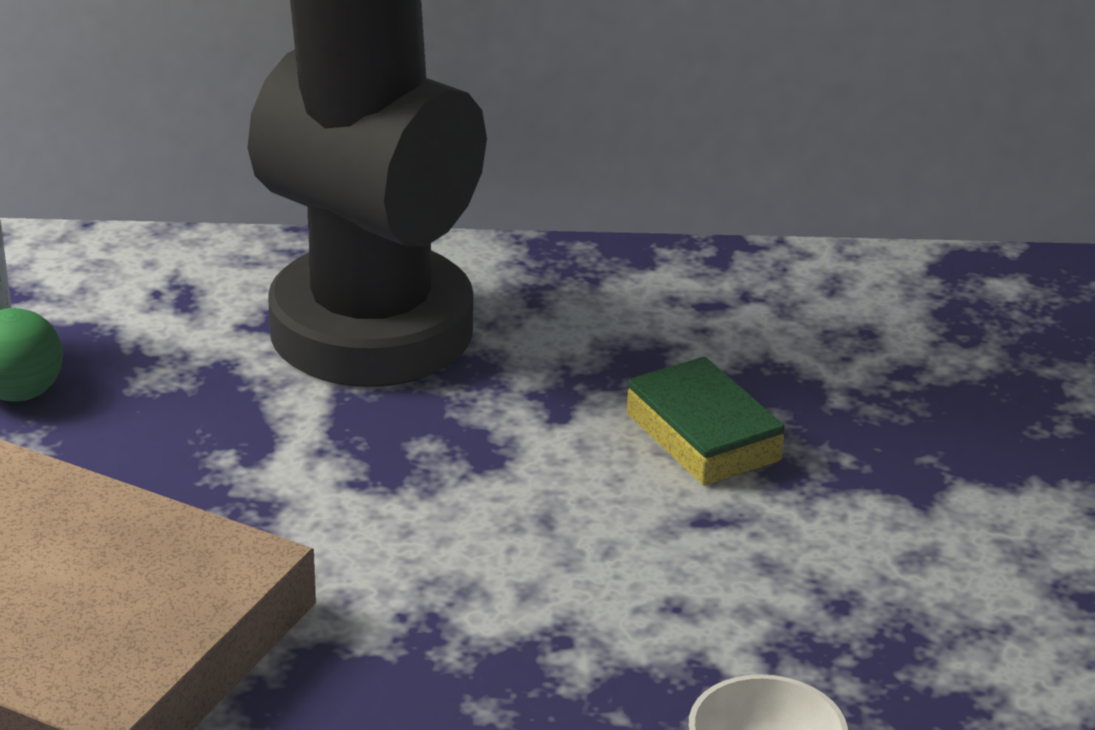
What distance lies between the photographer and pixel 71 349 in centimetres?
148.6

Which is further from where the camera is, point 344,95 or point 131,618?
point 344,95

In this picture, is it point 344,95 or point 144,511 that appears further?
point 344,95

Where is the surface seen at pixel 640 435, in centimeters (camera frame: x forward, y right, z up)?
(142.0, 5.6, -4.3)

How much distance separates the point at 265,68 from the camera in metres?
1.561

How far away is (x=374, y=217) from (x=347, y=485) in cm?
16.0

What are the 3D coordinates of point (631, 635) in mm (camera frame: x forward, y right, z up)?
(1261, 45, -145)

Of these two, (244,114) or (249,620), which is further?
(244,114)

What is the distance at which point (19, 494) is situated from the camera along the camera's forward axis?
1.290m

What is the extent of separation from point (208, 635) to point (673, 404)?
343 mm

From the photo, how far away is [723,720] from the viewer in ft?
3.914

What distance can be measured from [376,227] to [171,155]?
25.6cm

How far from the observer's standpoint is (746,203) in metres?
1.615

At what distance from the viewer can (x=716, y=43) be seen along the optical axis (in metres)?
1.549

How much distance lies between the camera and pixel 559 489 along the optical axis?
4.501 feet

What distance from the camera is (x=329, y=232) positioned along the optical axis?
1.432 meters

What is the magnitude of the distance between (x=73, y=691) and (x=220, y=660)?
7.9cm

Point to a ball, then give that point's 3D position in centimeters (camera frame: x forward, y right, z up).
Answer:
(27,355), at (140.2, -31.0, 0.6)
